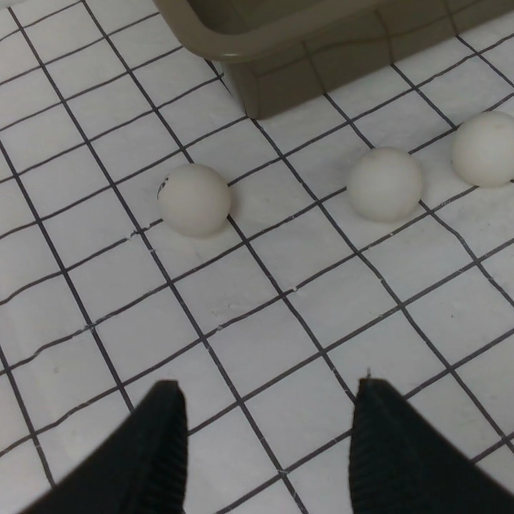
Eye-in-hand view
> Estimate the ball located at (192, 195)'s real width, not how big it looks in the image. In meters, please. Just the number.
0.039
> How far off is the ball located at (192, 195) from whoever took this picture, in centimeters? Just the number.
33.6
